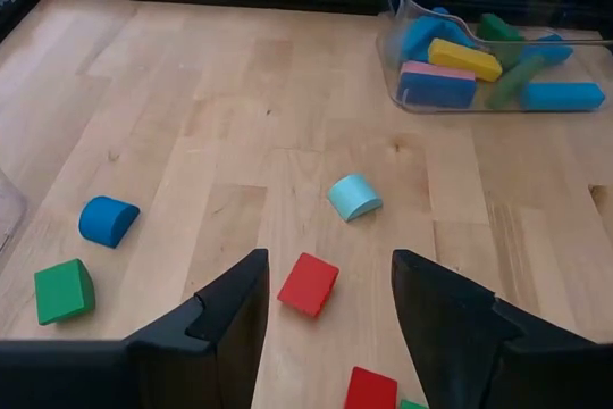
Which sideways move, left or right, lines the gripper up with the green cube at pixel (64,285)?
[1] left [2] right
1
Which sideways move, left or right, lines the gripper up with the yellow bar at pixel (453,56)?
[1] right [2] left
1
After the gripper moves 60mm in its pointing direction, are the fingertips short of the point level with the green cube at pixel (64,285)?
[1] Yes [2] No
1
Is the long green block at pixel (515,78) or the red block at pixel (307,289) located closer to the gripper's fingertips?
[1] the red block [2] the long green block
1
